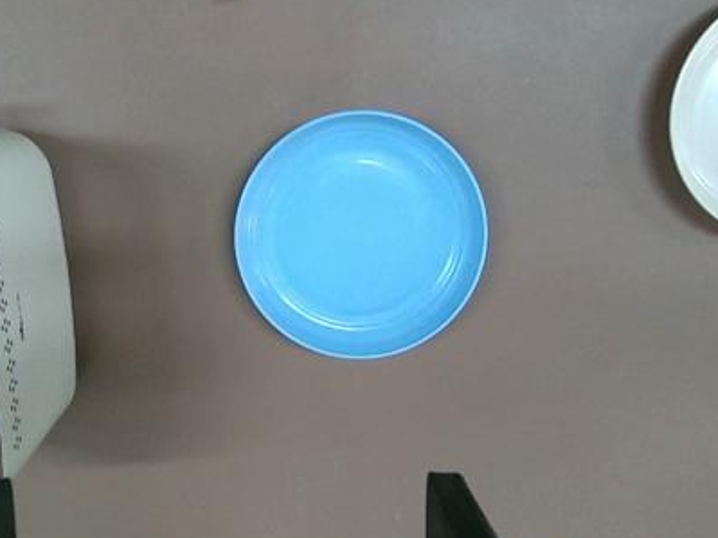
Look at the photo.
In the image from the wrist camera, what shift lines the gripper up on the blue plate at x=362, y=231? A rough figure will do.
=> Right 9 centimetres; up 2 centimetres
what is distance of the blue plate to the camera
A rough figure will do.
=> 57 centimetres
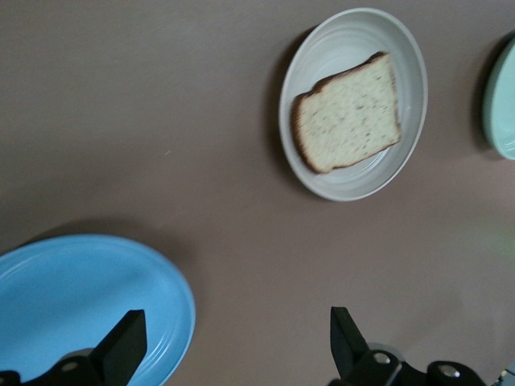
what is distance of the empty blue plate at x=81, y=298 to the camera
A rough figure will do.
=> 28 centimetres
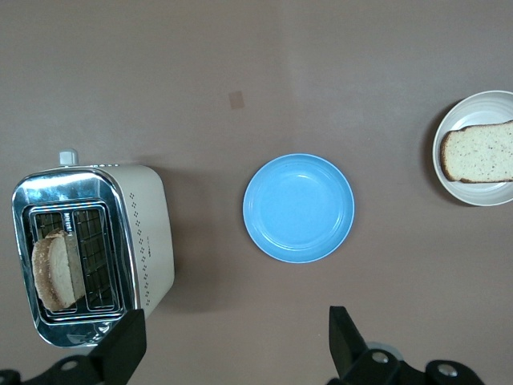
what is distance of the blue plate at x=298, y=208 to the camera
A rough figure will do.
=> 57 centimetres
